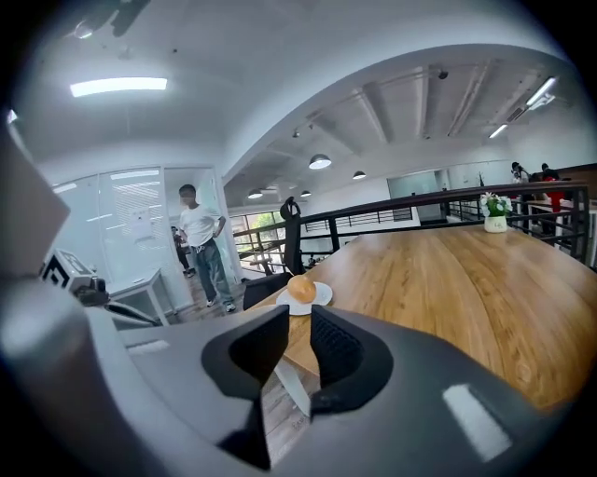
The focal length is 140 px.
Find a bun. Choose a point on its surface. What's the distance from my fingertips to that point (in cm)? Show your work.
Where the fingertips would meet: pixel (291, 301), depth: about 10.7 cm
Bun: pixel (300, 289), depth: about 33.9 cm
Ahead = object depth - fingertip depth = 33.9 - 10.7 = 23.2 cm
Right of the fingertips: about 0.9 cm
Down from the fingertips: about 8.3 cm
Distance = sqrt(ahead^2 + right^2 + down^2) = sqrt(23.2^2 + 0.9^2 + 8.3^2) = 24.7 cm
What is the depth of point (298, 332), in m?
0.25
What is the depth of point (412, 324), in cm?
18.5
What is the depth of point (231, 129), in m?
2.08
